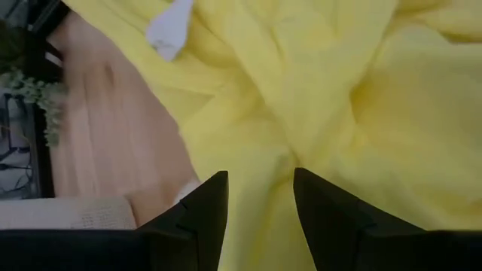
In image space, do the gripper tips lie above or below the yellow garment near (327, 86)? Below.
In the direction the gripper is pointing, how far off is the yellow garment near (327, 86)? 57 mm.
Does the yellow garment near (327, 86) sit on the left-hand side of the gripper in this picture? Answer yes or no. No.
